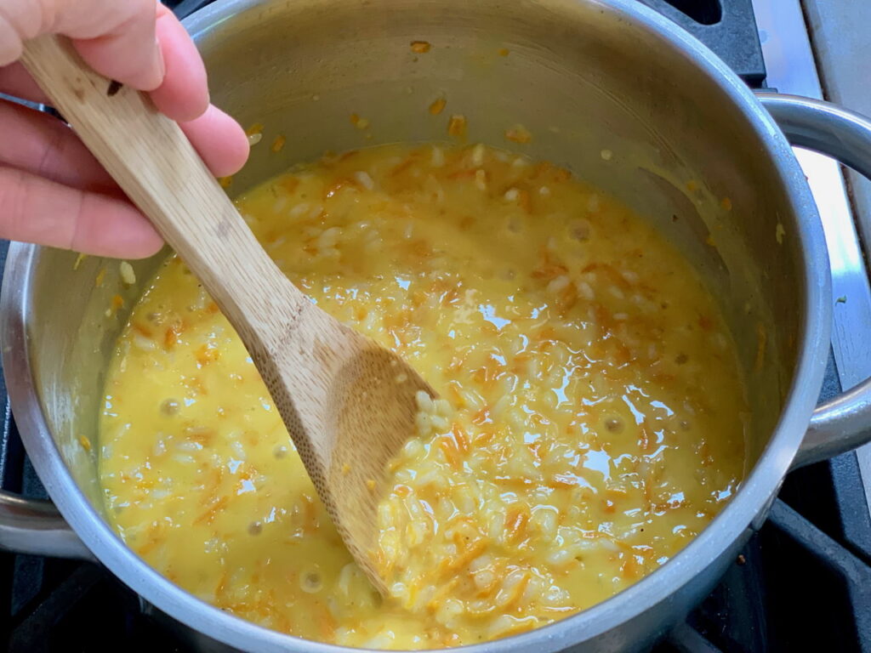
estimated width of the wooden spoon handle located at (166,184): 23mm.
